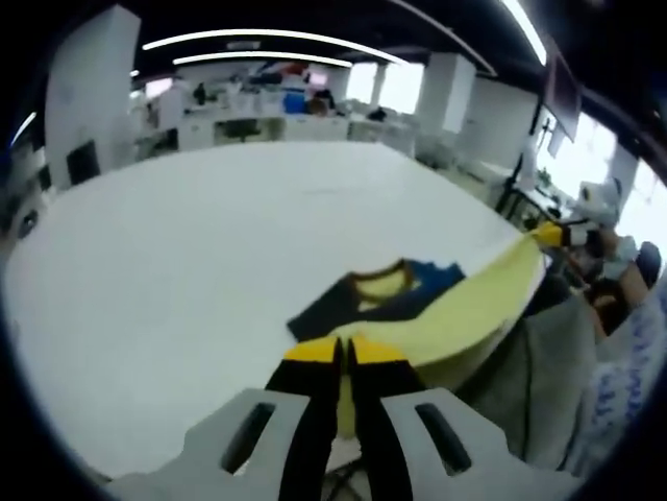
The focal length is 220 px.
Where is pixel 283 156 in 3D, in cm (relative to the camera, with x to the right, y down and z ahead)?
(-23.9, -36.3, 83.5)

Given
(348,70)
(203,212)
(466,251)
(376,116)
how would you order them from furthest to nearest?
(348,70)
(376,116)
(466,251)
(203,212)

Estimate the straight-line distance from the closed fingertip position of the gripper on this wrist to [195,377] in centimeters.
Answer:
21.9

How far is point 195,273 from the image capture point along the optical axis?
1.028ft

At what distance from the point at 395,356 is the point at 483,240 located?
62.2 cm

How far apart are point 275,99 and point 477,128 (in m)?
4.216

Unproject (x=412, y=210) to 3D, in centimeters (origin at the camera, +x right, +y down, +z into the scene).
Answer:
(20.5, -10.1, 62.3)

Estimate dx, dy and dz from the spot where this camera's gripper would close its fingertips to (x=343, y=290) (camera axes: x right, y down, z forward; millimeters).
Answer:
(4, 20, 215)

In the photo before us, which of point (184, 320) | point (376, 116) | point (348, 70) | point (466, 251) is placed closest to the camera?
point (184, 320)

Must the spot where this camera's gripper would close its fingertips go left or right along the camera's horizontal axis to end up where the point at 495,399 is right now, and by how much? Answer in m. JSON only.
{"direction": "right", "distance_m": 0.238}

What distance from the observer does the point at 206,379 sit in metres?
0.192

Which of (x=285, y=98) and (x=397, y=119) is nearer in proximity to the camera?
(x=285, y=98)

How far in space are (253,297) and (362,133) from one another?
2.802 meters

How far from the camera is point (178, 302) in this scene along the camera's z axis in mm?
263

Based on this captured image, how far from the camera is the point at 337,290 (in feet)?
1.107

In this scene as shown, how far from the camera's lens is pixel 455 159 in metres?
3.076

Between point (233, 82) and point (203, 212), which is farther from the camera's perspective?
point (233, 82)

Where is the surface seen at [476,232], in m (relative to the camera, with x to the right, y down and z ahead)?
(0.416, -0.039, 0.595)

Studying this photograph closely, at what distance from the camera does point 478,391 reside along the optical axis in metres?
0.228

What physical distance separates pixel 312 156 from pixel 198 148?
1700mm

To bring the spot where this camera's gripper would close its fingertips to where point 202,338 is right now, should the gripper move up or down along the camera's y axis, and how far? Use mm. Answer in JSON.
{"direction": "down", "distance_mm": 74}

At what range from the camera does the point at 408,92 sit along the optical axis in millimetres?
4248

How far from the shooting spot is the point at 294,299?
31.9 cm

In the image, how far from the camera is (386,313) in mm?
318

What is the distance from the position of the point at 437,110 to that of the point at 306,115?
286.8 cm

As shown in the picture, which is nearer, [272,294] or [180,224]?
[272,294]

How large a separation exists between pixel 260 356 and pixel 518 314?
19.47 inches
